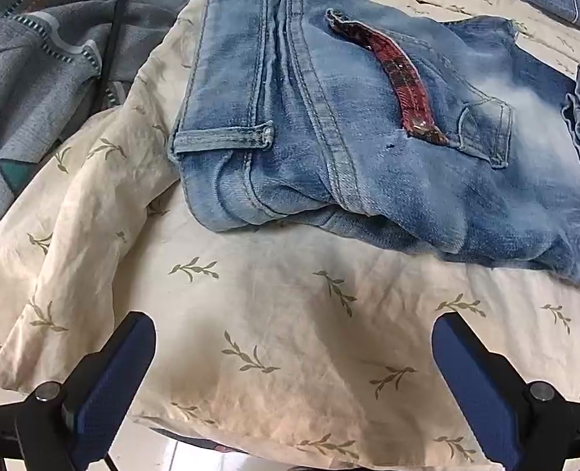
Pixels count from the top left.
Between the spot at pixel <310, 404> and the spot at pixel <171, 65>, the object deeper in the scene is the spot at pixel <171, 65>.
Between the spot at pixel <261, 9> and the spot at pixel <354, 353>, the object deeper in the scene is the spot at pixel <261, 9>.
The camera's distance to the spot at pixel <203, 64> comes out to 7 inches.
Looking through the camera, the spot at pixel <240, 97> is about 7 inches away.
